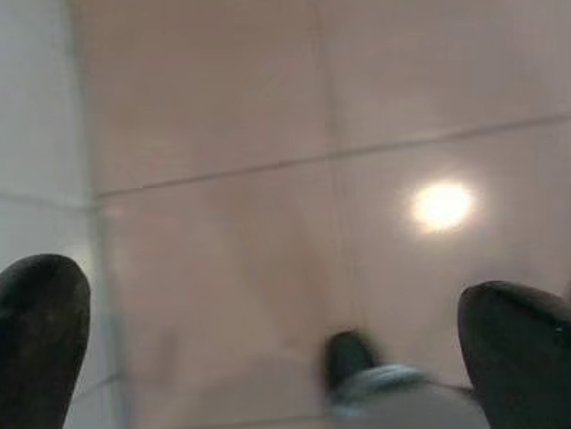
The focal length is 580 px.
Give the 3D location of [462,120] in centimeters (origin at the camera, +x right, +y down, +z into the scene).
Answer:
(19.2, -10.2, 66.0)

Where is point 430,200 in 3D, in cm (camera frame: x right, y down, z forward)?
(16.0, -1.5, 65.9)

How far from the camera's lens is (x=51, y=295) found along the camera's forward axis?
82 millimetres

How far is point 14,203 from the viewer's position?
0.512 m

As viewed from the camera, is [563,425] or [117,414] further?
[117,414]

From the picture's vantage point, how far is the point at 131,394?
0.659 metres

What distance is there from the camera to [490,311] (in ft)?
0.307

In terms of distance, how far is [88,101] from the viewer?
676 mm

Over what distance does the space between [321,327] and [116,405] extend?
0.845ft

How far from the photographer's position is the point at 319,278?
2.137 feet

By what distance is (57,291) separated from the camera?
8.4 cm

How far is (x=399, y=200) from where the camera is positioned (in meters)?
0.657

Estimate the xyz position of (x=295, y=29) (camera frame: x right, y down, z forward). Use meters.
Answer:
(0.010, -0.209, 0.674)

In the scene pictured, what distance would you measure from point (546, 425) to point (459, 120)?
24.28 inches

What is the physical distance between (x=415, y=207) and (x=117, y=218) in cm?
33.9

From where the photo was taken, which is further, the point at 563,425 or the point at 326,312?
the point at 326,312

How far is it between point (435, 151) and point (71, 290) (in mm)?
607

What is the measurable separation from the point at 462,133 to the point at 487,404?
599mm

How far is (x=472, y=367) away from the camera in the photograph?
100 mm

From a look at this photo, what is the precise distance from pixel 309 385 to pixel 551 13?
487mm
